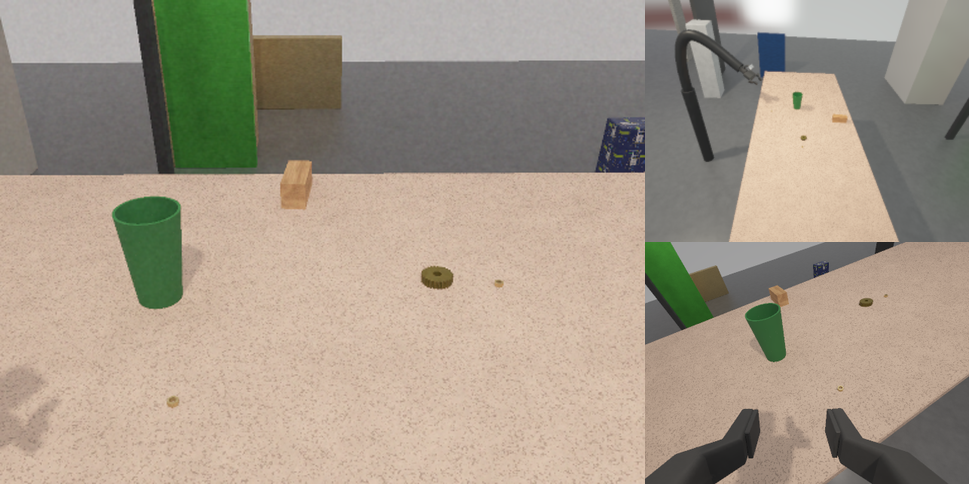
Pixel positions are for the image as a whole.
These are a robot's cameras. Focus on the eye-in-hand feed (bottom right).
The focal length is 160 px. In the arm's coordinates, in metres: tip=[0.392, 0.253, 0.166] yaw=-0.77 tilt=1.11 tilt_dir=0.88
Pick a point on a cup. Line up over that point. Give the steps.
Cup: at (768, 330)
Where the gripper would land if it went straight down: (812, 473)
Gap right in the image ~ -0.057 m
Gap up in the image ~ 0.224 m
Image right, in the arm's axes = (cos(yaw), sin(yaw)) = (cos(-0.77), sin(-0.77)) = (0.718, -0.696)
Image up, in the arm's axes = (-sin(yaw), cos(yaw)) = (0.696, 0.718)
Move = gap right * image right + gap up * image up = -0.057 * (0.718, -0.696) + 0.224 * (0.696, 0.718) = (0.115, 0.201) m
Goal = tip + move = (0.392, 0.253) + (0.115, 0.201) = (0.507, 0.454) m
Distance to move = sqrt(0.115**2 + 0.201**2) = 0.232 m
Lined up before moving (within 0.02 m)? 0.232 >= 0.02, so no
